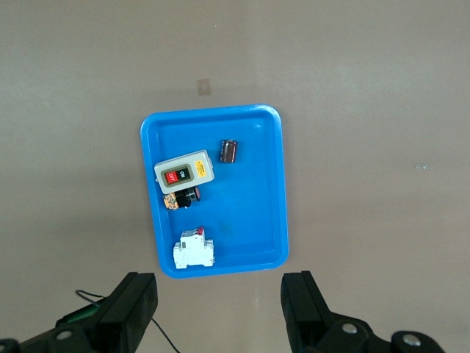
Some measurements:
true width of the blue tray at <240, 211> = 10.3 inches
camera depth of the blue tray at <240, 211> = 23.4 inches
